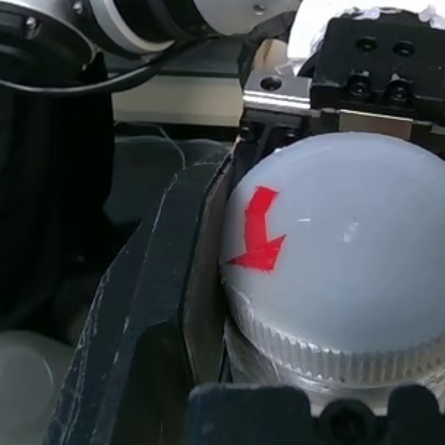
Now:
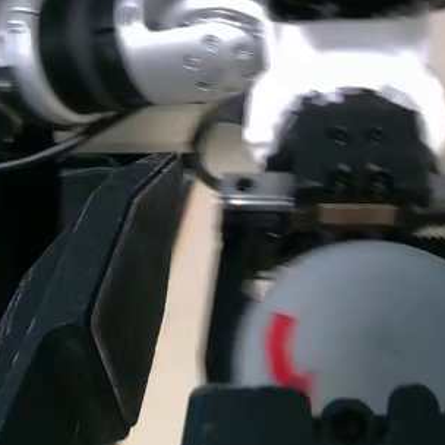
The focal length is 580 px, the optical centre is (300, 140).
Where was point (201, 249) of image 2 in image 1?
hidden
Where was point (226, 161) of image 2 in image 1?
hidden
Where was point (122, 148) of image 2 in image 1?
[173, 117]
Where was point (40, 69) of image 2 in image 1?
out of view
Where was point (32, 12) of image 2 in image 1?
out of view
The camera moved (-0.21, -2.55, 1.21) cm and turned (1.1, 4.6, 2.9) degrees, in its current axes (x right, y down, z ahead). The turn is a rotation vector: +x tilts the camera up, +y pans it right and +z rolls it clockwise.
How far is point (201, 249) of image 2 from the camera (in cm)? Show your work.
Match in image 1: hidden, so can't triangulate
Depth ≈ 35.4 cm
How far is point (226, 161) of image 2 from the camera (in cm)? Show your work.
Match in image 1: hidden, so can't triangulate
Depth ≈ 41.9 cm
